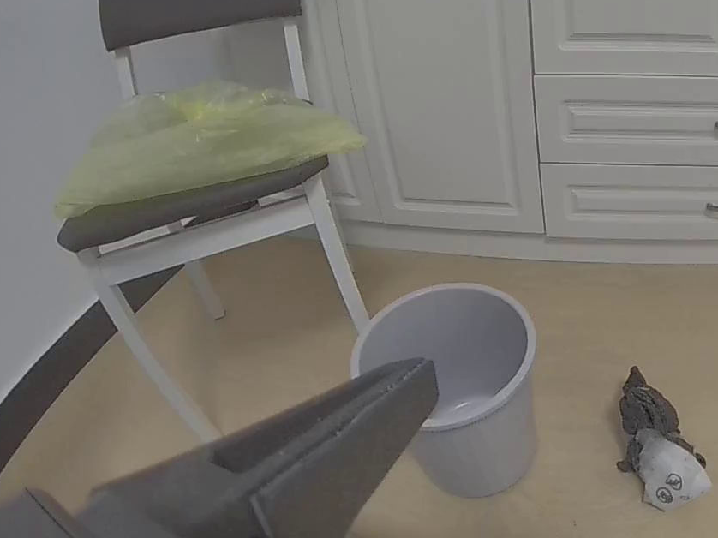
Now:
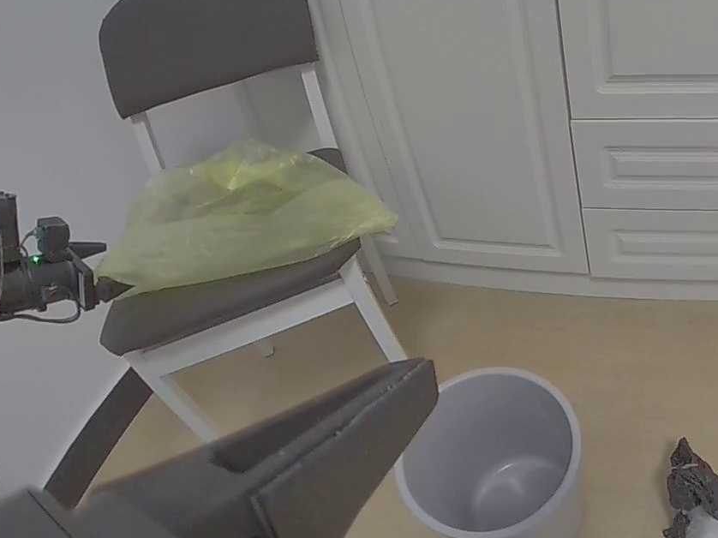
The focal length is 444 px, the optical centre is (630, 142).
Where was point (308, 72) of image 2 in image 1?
[291, 26]
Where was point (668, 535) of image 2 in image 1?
[623, 466]
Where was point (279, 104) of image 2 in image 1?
[257, 60]
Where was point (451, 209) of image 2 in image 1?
[416, 167]
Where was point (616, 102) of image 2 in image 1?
[575, 59]
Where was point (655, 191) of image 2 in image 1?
[608, 146]
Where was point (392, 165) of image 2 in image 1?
[363, 123]
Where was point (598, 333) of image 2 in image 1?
[552, 290]
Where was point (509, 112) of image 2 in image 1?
[478, 68]
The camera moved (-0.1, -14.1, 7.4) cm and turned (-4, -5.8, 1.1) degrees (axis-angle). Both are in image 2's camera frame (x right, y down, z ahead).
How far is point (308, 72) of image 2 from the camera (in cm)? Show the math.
Same point in image 1: (291, 26)
Lens distortion: too large to triangulate
Depth ≈ 68.2 cm
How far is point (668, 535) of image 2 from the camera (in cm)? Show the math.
Same point in image 1: (623, 466)
Lens distortion: too large to triangulate
Depth ≈ 51.5 cm
